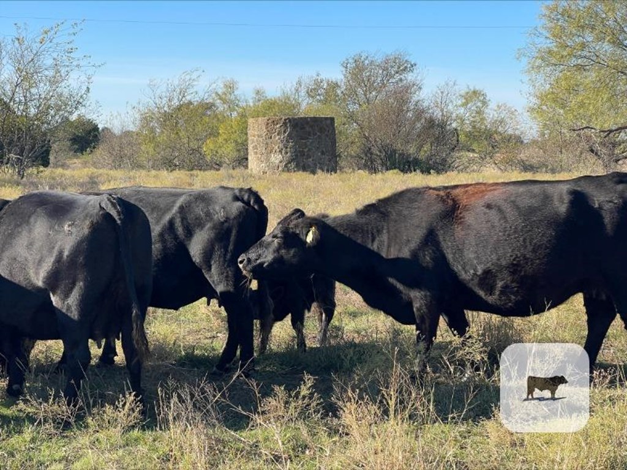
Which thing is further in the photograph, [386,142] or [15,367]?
[386,142]

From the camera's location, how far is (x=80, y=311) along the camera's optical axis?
4.76 metres

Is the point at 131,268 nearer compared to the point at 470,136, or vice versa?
the point at 131,268

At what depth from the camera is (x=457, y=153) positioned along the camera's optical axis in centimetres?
3669

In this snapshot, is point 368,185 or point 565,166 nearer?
point 368,185

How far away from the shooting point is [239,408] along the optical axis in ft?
15.4

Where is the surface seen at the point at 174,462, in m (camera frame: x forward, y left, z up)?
(4.08, 0.82, -1.33)

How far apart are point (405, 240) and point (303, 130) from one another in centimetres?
2140

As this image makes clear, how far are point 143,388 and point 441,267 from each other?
2566 mm

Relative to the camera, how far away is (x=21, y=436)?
4504mm

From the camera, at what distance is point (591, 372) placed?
5.64 m

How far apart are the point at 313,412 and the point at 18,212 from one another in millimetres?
2625

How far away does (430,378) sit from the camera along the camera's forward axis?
18.0 ft

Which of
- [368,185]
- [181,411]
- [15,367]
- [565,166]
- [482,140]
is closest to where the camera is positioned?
[181,411]

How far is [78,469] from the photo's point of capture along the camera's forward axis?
13.2ft

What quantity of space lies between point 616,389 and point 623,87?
58.9ft

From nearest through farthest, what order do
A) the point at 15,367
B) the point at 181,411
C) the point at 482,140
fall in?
the point at 181,411
the point at 15,367
the point at 482,140

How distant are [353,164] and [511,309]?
28.9m

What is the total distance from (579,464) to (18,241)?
3964mm

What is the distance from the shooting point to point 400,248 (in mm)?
5848

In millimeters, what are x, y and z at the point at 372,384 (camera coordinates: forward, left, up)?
(5406, -459, -1158)

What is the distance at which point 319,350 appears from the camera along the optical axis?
6.26 meters

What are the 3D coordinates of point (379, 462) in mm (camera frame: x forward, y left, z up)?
(3613, -342, -1184)
